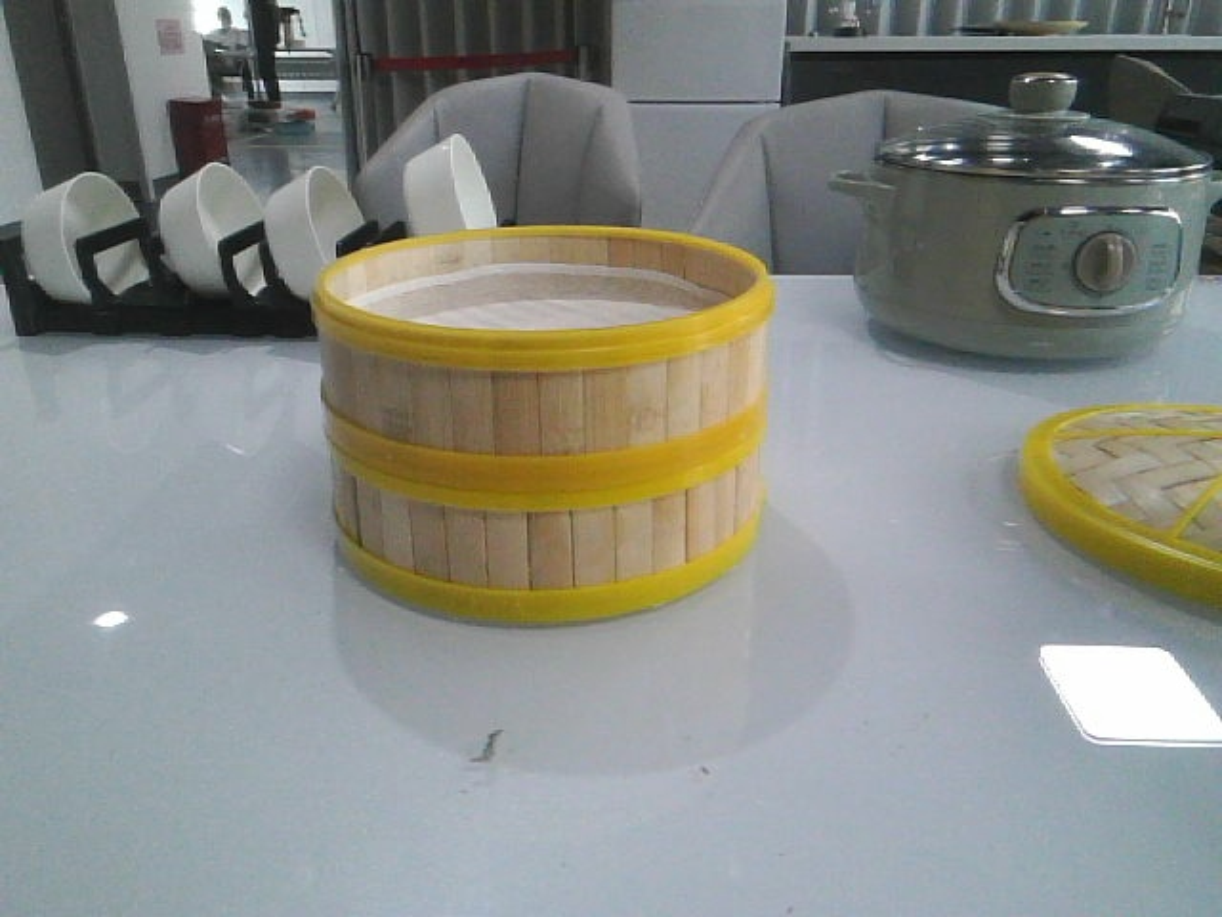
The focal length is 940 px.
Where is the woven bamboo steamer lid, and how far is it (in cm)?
(1138, 488), 45.6 cm
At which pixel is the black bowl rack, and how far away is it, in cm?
(125, 293), 84.3 cm
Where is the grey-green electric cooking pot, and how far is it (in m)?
(974, 268), 0.659 m
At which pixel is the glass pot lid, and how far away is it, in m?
(1041, 132), 0.699 m
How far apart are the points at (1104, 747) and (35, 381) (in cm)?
71.8
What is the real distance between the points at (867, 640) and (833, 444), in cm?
20.0
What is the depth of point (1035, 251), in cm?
63.3
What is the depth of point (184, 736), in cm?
34.3
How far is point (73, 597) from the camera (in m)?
0.427
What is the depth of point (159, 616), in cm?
41.4
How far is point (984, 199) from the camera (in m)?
0.647
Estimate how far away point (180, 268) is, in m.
0.767
